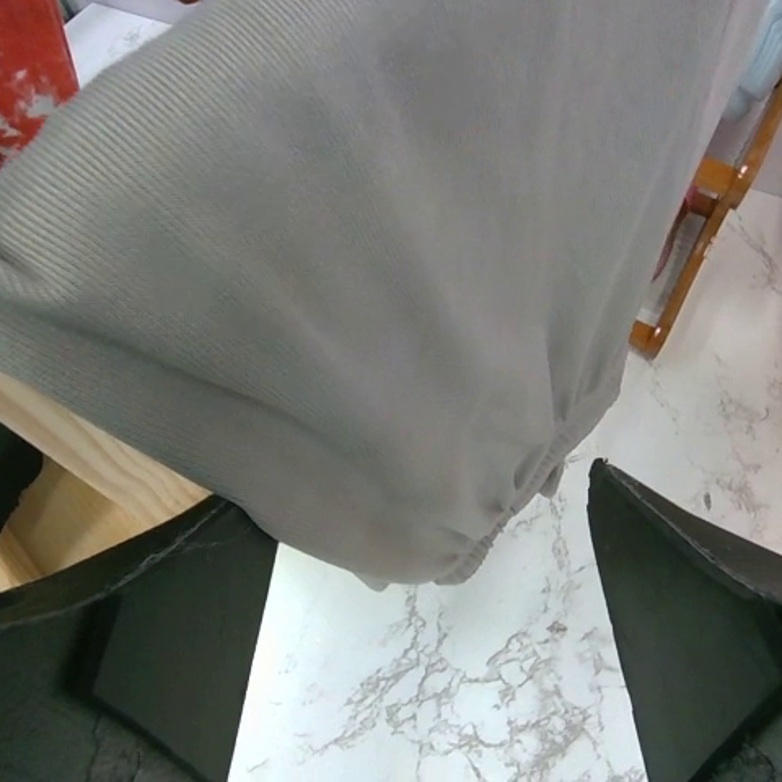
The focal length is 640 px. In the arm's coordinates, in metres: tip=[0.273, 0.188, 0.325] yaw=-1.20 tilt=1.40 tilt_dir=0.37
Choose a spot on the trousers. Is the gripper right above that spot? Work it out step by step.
Trousers: pixel (365, 277)
Where the gripper would land: (438, 666)
Error right in the picture ≈ -0.012 m
Error up in the picture ≈ 0.019 m
Picture right, in the arm's axes = (cos(yaw), sin(yaw)) = (cos(-1.20), sin(-1.20)) = (0.362, -0.932)
Picture up, in the arm's axes = (-sin(yaw), cos(yaw)) = (0.932, 0.362)
Move = error right * picture right + error up * picture up = -0.012 * (0.362, -0.932) + 0.019 * (0.932, 0.362) = (0.013, 0.018) m
Target = tip + move = (0.273, 0.188) + (0.013, 0.018) = (0.286, 0.206) m
Length of the move = sqrt(0.013^2 + 0.018^2) = 0.022 m
Lined up (within 0.02 m)? 0.022 >= 0.02, so no
